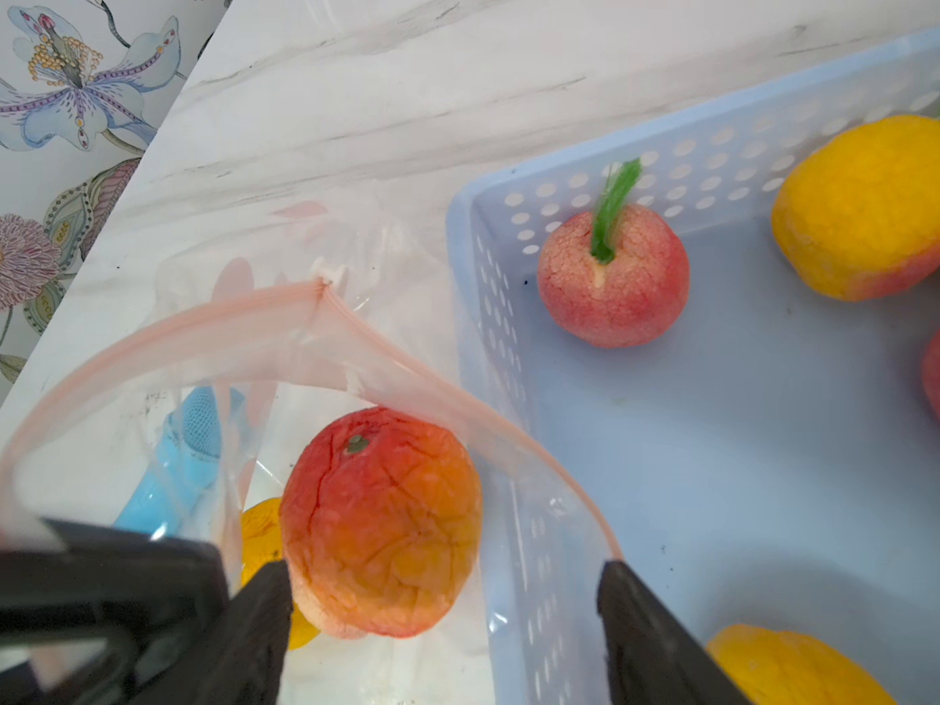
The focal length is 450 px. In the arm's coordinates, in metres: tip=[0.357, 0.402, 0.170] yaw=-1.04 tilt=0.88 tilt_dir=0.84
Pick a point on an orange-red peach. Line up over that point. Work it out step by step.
Orange-red peach: pixel (382, 519)
Spot straight below the gripper: (511, 565)
Offset right in the picture ≈ -0.025 m
Offset up in the picture ≈ 0.013 m
Picture right, in the arm's axes = (cos(yaw), sin(yaw)) = (cos(-1.04), sin(-1.04)) = (0.506, -0.862)
Picture up, in the arm's axes = (-sin(yaw), cos(yaw)) = (0.862, 0.506)
Move = offset right * picture right + offset up * picture up = -0.025 * (0.506, -0.862) + 0.013 * (0.862, 0.506) = (-0.001, 0.028) m
Target = tip + move = (0.357, 0.402) + (-0.001, 0.028) = (0.356, 0.430) m
Length of the move = sqrt((-0.001)^2 + 0.028^2) = 0.028 m
Lined up already (within 0.02 m)? 0.028 >= 0.02, so no
